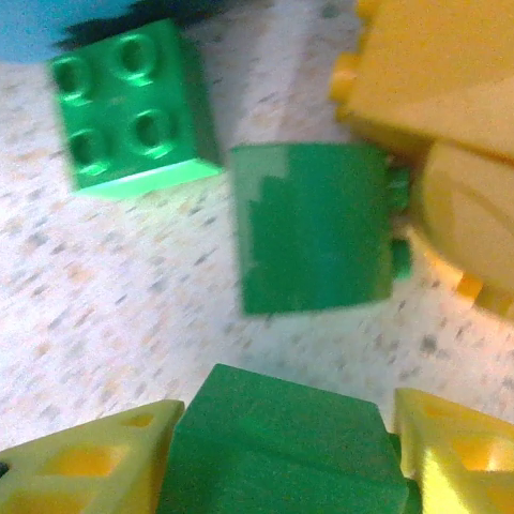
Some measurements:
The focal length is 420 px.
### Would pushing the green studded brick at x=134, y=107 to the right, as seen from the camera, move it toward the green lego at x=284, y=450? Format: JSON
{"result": "yes"}

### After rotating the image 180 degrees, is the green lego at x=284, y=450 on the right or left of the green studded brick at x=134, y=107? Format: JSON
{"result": "left"}

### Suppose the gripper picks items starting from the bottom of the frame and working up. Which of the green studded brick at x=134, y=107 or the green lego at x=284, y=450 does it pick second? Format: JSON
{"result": "the green studded brick"}

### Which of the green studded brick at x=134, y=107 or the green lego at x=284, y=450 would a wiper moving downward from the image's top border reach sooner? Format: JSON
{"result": "the green studded brick"}

